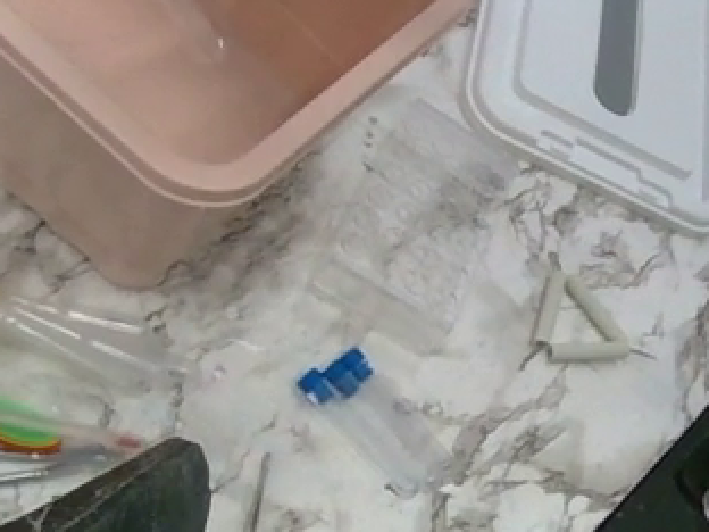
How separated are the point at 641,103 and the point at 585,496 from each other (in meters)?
0.303

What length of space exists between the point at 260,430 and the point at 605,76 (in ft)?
1.222

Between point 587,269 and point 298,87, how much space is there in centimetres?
21.3

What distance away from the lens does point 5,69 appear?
0.402m

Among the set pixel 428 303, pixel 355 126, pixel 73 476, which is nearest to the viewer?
pixel 73 476

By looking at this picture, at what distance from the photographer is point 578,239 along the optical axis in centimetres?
63.8

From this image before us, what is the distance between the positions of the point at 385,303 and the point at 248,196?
186mm

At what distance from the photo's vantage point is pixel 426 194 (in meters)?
0.605

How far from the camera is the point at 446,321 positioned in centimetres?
56.9

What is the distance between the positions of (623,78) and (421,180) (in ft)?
0.655

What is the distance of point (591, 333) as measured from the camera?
0.607 meters

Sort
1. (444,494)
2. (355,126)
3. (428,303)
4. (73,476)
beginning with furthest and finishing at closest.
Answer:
1. (355,126)
2. (428,303)
3. (444,494)
4. (73,476)

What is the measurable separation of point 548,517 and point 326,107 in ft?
0.872

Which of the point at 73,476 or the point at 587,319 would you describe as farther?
the point at 587,319

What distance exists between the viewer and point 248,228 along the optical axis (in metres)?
0.550

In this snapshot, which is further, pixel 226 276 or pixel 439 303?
pixel 439 303

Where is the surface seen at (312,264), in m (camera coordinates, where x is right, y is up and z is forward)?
(-0.020, 0.000, 0.553)

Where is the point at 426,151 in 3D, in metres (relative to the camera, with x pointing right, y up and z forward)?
(0.047, 0.071, 0.622)

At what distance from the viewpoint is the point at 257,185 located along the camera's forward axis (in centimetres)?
38.8

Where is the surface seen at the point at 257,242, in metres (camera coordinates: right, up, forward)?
(-0.049, 0.012, 0.547)

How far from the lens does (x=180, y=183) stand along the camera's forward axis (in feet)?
1.229

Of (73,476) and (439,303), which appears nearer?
(73,476)

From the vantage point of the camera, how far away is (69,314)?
49.1 cm
